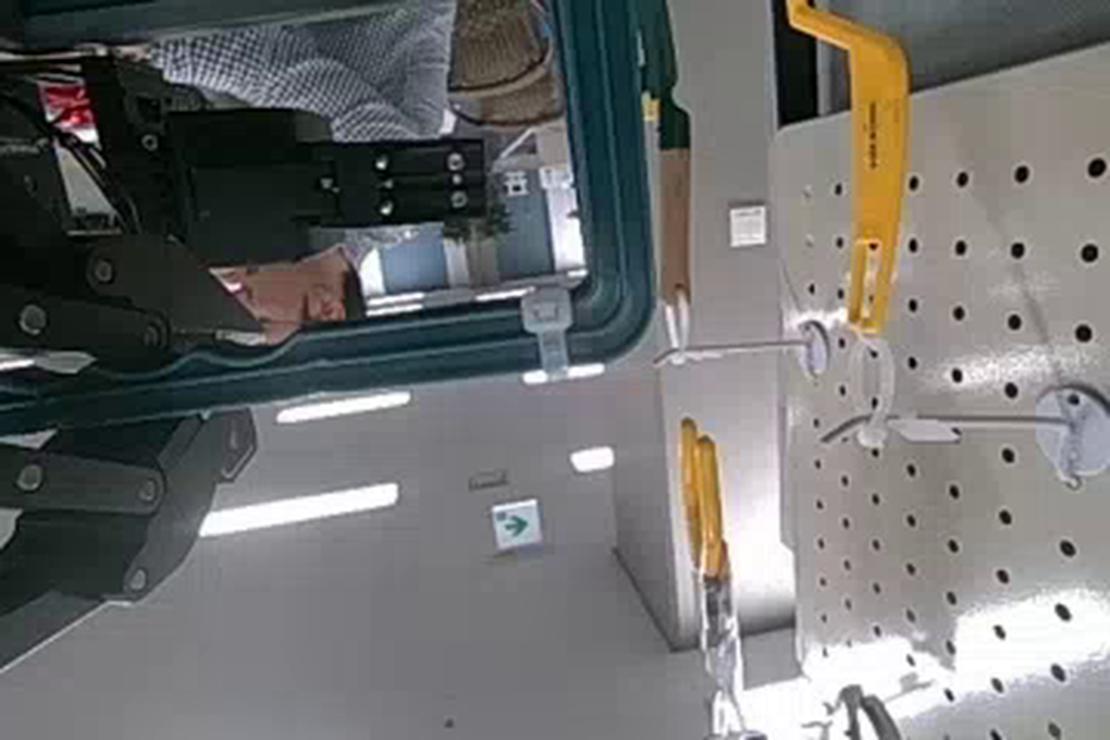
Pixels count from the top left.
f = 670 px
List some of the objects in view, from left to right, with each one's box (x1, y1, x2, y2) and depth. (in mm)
gray knit fabric: [151, 0, 456, 265]; 1051 mm
green exit sign: [490, 500, 543, 552]; 3095 mm
metal pegboard hook: [654, 311, 829, 379]; 413 mm
yellow handled tool: [681, 419, 731, 580]; 403 mm
yellow handled tool: [789, 0, 910, 336]; 205 mm

